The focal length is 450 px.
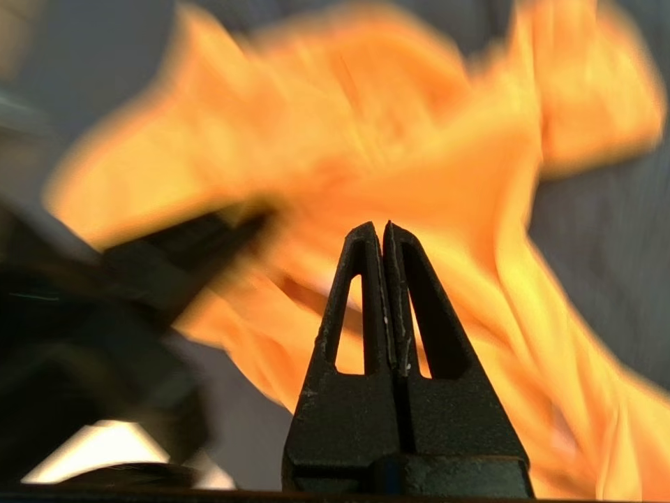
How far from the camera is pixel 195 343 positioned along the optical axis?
27.6cm

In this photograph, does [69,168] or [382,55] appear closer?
[382,55]

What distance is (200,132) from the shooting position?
269 millimetres

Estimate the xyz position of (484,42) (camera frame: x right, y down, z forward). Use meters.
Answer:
(0.071, -0.099, 0.212)

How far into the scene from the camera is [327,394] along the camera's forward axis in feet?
0.256

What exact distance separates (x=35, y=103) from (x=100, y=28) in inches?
2.91

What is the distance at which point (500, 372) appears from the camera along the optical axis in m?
0.187

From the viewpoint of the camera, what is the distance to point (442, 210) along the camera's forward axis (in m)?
0.199

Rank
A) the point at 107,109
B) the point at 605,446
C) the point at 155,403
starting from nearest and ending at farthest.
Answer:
the point at 155,403
the point at 605,446
the point at 107,109

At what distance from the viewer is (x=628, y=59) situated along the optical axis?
18.9 cm

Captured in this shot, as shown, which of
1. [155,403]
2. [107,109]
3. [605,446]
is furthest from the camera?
[107,109]

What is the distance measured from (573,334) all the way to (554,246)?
0.047m

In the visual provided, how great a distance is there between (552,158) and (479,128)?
0.126 feet

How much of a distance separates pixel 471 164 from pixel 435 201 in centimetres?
2.2

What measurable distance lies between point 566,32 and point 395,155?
0.093 meters

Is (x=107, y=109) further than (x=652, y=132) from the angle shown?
Yes

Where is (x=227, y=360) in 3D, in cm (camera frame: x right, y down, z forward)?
(-6.4, 6.4, 26.8)

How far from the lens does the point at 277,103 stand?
0.818 ft

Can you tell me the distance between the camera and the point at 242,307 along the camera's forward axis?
24.3 cm

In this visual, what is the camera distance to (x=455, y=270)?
19.1 centimetres

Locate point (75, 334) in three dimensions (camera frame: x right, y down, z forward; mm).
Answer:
(-76, 24, 131)

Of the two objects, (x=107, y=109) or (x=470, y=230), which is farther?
(x=107, y=109)

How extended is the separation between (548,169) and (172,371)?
0.593 ft
